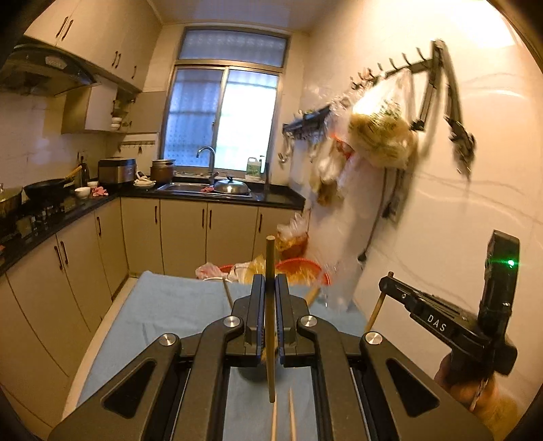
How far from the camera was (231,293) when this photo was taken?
1.963 feet

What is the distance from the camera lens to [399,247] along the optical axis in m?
0.606

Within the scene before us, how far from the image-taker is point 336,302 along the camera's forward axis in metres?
0.582

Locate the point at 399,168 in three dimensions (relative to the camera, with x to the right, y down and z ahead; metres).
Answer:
(0.421, -0.187, 0.569)

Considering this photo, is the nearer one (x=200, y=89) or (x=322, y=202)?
(x=322, y=202)

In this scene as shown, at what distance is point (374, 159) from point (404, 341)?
0.600 metres

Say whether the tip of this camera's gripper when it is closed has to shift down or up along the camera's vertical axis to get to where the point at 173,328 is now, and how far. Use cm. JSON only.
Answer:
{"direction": "down", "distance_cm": 21.2}

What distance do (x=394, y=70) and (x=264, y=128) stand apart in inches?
62.08

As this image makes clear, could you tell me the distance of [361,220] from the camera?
0.836 metres

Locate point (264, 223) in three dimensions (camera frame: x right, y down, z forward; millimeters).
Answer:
(-42, -16, 1558)

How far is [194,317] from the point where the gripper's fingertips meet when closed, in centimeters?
44.3

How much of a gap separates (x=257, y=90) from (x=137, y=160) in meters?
1.384

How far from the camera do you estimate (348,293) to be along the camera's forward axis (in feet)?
1.863

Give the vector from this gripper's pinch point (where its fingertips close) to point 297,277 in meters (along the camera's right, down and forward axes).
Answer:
(0.138, 0.227, 0.898)

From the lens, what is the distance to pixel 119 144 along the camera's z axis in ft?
5.172

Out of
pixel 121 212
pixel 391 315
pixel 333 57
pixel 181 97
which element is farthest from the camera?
pixel 181 97

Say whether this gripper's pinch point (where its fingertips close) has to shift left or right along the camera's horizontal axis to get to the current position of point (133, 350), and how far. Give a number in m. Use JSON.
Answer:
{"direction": "left", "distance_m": 0.297}

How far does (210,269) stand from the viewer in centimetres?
97.1

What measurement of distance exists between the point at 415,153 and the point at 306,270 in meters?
0.757

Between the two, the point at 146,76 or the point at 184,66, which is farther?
the point at 184,66

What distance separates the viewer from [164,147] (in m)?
1.829

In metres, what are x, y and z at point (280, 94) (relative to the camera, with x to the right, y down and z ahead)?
(0.104, -1.291, 1.764)

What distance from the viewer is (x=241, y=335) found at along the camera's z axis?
7.2 cm

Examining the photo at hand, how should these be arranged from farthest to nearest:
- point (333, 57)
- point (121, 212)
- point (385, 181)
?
point (121, 212) → point (333, 57) → point (385, 181)

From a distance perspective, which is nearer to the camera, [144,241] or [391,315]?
[391,315]

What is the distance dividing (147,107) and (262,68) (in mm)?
1212

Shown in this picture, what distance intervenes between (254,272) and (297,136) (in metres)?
1.316
